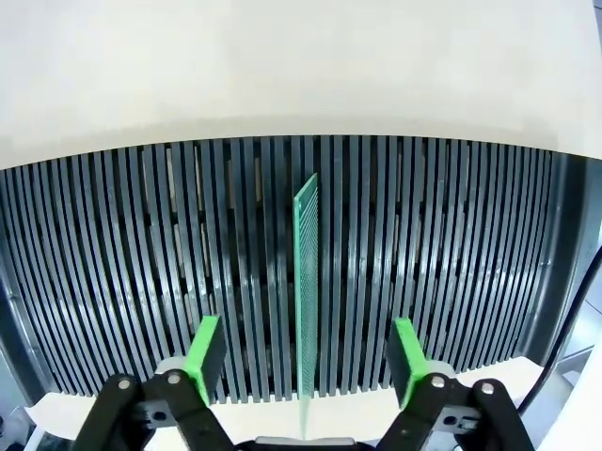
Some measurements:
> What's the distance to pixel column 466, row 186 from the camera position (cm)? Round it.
19
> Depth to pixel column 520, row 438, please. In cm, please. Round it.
7
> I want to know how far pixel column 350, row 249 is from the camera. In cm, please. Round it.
19
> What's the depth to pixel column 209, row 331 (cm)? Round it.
14
